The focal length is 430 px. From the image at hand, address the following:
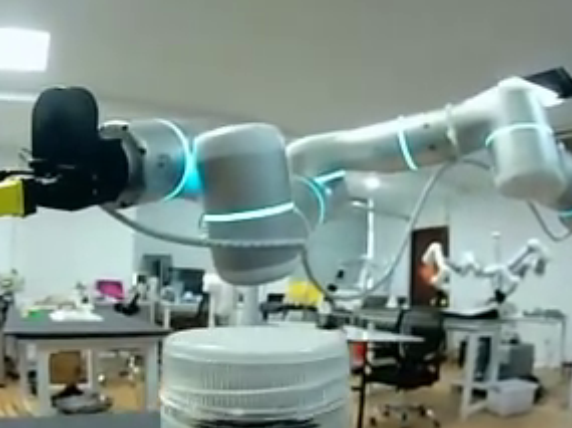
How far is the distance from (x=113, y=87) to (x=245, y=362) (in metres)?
2.718

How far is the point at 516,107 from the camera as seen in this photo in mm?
569

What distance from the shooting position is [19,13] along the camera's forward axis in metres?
1.588

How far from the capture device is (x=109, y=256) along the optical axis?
315.9 centimetres

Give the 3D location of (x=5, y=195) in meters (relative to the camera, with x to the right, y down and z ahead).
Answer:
(-0.187, -0.019, 0.242)

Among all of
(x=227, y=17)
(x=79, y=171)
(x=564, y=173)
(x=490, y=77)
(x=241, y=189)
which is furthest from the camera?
(x=490, y=77)

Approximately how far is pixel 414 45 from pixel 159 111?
1.696 metres

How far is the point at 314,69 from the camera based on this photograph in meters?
2.422

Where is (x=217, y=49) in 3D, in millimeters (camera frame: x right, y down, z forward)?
(-349, -908, 2184)

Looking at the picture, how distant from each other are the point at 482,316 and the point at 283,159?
388.3cm

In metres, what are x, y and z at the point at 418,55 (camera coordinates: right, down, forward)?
(0.756, -0.919, 2.233)

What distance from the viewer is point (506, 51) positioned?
81.62 inches

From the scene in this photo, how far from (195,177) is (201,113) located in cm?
261.2

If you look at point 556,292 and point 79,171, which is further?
point 556,292

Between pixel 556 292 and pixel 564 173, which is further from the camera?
pixel 556 292

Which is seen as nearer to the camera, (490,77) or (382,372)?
(490,77)

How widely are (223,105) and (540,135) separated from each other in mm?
2489

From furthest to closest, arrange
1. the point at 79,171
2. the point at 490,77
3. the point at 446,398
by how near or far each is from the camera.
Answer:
the point at 446,398 → the point at 490,77 → the point at 79,171

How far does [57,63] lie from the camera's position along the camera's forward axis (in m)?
2.070

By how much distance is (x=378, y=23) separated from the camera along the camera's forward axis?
198.1cm

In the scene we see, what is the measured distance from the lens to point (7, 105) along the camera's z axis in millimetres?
2263

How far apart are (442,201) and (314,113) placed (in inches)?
115.16

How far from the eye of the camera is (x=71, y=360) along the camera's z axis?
2056mm
